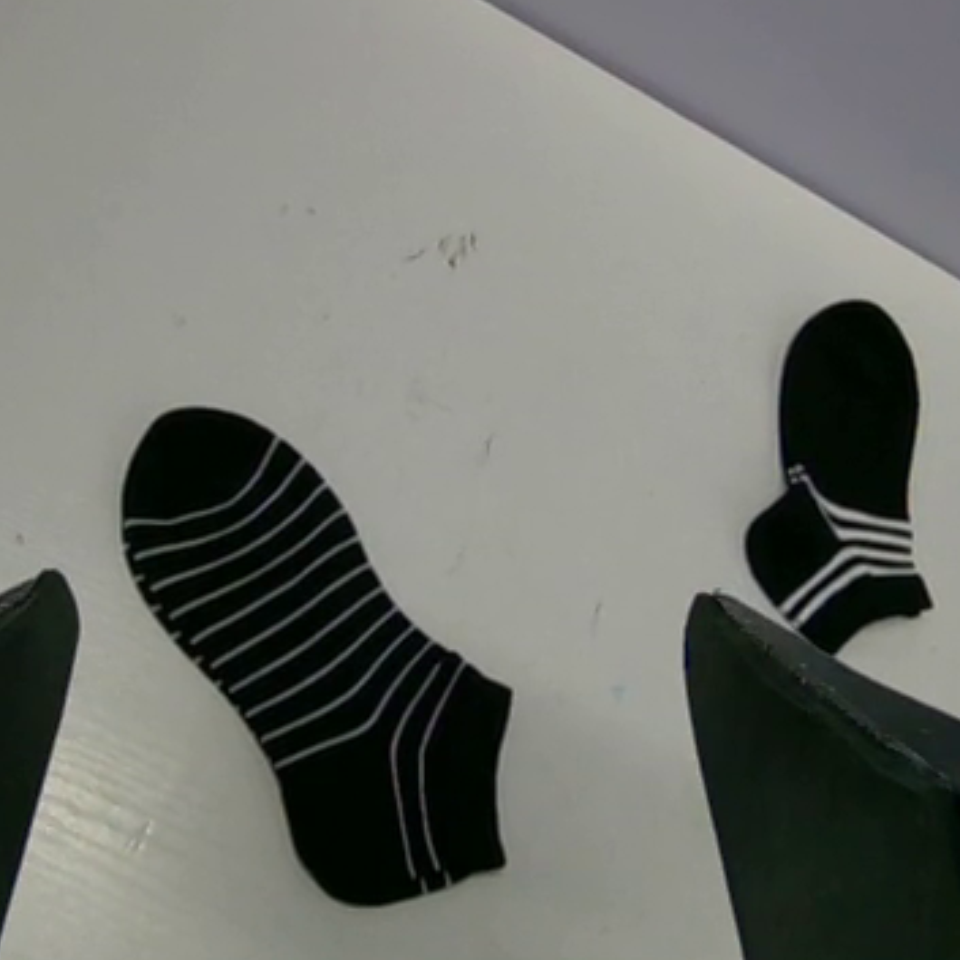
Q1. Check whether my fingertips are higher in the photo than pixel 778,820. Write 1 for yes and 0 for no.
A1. 1

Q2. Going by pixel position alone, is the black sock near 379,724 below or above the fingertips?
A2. below

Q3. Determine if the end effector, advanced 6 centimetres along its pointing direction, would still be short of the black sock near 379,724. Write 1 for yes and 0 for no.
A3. 1

